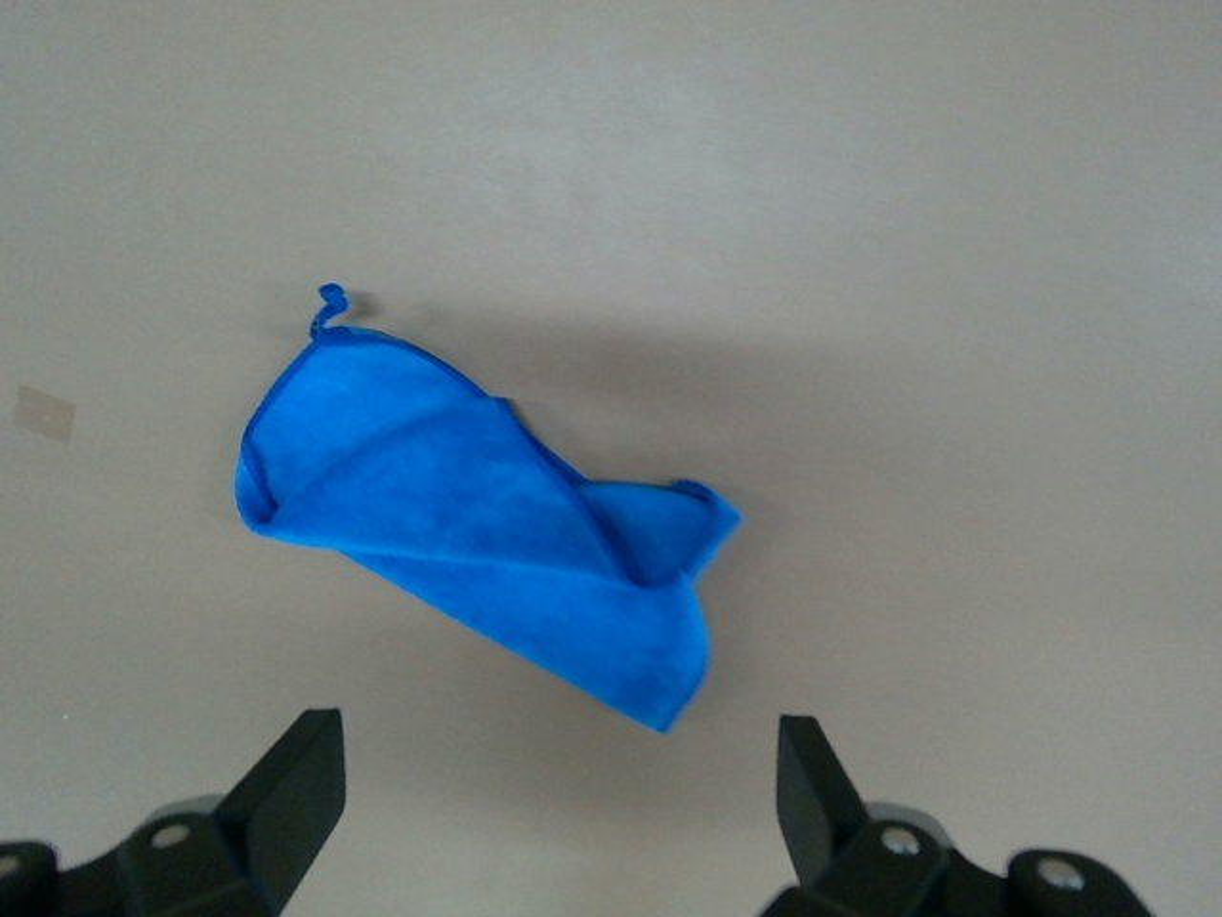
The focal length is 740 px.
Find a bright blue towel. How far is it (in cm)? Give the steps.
Position in the image: (379, 459)
Edge pixels: (269, 394), (701, 623)
Span in pixels = √((701 − 269)² + (623 − 394)²) = 489 px
Actual span ≈ 26.8 cm
Depth = focal length × actual span / span in pixels = 740 × 26.8 / 489 = 40.6 cm
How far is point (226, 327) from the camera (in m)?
0.39
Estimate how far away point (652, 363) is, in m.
0.39
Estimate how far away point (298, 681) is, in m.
0.45
